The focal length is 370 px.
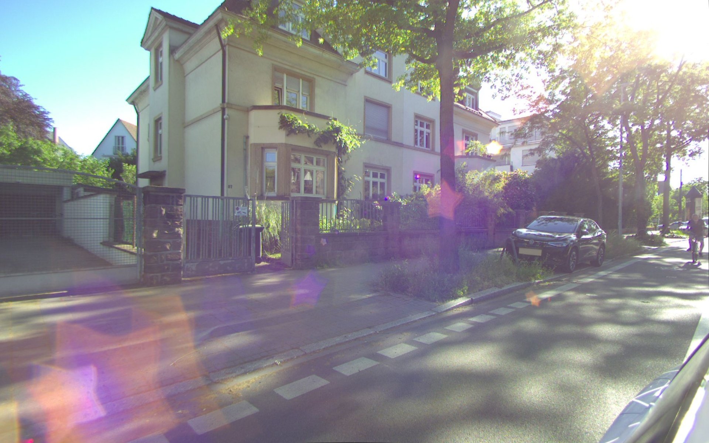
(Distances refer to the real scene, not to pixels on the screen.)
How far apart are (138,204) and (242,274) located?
8.18 ft

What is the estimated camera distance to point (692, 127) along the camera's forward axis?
30982mm

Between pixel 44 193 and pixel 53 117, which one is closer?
pixel 44 193

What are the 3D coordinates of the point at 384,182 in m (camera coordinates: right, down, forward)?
(1.87, -1.78, 19.57)

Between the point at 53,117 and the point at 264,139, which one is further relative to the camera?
the point at 53,117

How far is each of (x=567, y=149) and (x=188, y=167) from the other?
31.9 meters

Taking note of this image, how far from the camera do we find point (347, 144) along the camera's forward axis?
15246mm

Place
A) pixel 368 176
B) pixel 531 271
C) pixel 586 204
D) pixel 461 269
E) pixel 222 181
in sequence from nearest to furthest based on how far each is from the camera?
pixel 461 269 → pixel 531 271 → pixel 222 181 → pixel 368 176 → pixel 586 204

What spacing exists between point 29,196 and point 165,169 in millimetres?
8452

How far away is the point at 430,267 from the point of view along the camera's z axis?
27.8 ft

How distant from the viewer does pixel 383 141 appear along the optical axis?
18.8 metres

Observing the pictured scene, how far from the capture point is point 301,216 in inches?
365

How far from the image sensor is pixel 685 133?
31.5 metres

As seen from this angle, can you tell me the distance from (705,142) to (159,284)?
42843mm

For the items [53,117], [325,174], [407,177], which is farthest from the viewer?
[53,117]

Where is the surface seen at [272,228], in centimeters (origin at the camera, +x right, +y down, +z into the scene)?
(-253, 35, 1207)

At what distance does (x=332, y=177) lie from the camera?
14.9 m

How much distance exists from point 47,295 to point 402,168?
16389 mm

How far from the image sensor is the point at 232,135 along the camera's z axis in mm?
13228

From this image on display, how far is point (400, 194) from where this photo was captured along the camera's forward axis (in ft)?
64.9

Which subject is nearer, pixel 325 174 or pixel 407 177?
pixel 325 174

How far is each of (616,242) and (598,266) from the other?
4972mm

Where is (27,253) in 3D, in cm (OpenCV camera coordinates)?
(-972, 105, 1105)
